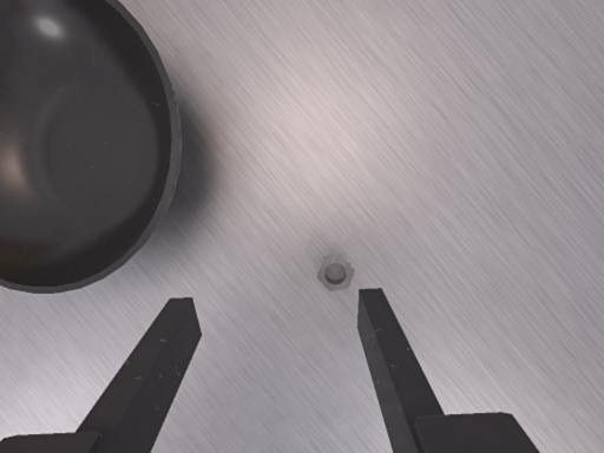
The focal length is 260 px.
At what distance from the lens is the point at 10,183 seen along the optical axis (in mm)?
136

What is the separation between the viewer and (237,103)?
0.427ft

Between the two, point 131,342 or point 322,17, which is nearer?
point 322,17

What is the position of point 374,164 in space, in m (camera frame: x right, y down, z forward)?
(0.035, -0.030, 0.126)

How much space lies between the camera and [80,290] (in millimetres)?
147

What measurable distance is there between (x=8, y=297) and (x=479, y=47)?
285 mm

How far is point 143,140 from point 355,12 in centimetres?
12.2

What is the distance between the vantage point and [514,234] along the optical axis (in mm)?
121

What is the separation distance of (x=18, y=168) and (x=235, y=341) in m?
0.148

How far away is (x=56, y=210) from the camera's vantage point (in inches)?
5.48

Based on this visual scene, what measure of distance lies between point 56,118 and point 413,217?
192 mm

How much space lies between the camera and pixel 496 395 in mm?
128

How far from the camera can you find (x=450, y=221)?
0.407 feet

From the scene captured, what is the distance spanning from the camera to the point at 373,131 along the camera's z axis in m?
0.125

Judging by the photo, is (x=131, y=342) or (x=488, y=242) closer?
(x=488, y=242)

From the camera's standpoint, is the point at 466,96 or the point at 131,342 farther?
the point at 131,342

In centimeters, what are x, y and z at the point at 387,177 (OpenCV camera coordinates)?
(4.2, -2.4, 12.5)
